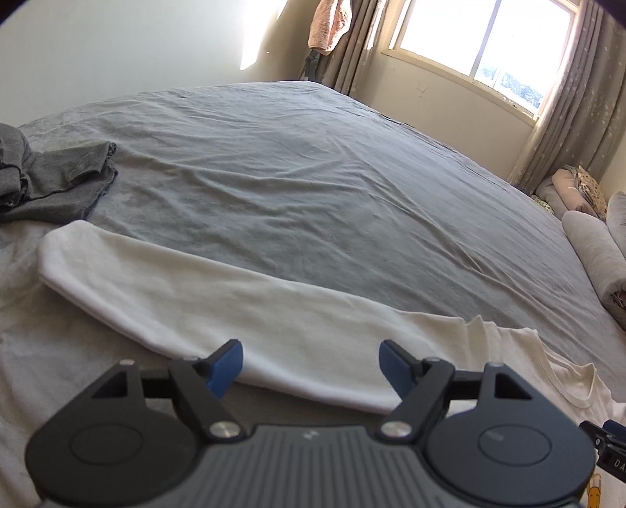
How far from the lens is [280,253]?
26.6 centimetres

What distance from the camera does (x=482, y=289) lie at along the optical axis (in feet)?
1.069

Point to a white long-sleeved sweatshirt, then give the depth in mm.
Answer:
(539, 371), 238 mm

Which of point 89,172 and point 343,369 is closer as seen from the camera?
point 343,369

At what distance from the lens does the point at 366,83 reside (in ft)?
6.624

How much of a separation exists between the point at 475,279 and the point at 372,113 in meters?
1.097

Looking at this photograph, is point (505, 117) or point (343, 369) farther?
point (505, 117)

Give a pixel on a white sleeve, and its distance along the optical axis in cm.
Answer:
(187,305), 19.5 cm

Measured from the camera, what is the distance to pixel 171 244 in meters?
0.236

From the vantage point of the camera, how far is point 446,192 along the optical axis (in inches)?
22.97

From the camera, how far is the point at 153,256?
0.216 meters

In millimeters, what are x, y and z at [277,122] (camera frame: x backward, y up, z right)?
(-620, 362, -77)

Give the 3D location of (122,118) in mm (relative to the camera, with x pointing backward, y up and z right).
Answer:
(-414, 303, -361)

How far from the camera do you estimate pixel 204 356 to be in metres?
0.167

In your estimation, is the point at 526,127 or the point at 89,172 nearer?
the point at 89,172

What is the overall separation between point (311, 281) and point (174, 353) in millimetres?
130

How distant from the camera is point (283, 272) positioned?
0.819 ft

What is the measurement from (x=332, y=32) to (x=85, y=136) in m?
2.054

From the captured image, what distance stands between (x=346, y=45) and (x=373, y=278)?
2.339 meters
